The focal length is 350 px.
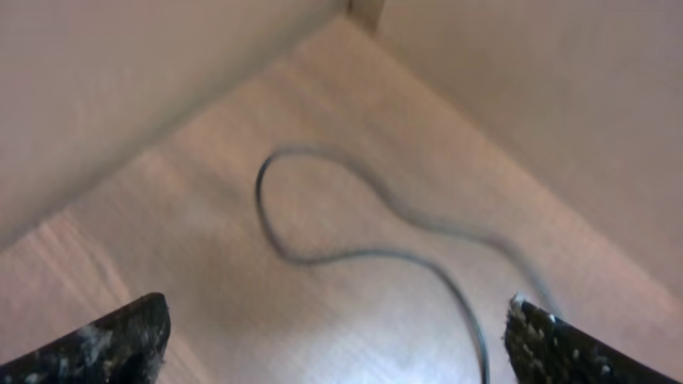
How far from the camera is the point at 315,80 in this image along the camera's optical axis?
0.402m

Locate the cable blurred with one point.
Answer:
(352, 253)

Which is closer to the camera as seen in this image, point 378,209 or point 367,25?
point 378,209

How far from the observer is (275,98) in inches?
15.25

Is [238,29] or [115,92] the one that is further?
[238,29]

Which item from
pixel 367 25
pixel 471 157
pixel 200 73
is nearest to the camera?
pixel 200 73

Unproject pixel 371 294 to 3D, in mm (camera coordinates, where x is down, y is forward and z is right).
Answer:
(97, 328, 28)

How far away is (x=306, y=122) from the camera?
0.382m

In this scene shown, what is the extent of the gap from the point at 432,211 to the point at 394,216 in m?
0.042

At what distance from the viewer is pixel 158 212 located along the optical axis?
32.9cm

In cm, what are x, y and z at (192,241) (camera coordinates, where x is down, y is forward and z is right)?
(4.6, 32.4, -14.1)

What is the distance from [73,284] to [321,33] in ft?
1.213

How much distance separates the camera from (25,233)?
30.9 cm

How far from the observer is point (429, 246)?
0.351 metres

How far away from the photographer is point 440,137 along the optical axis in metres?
0.397

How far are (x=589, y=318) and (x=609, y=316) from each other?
2.3cm

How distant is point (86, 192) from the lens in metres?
0.327

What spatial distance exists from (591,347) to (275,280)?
28.4 centimetres
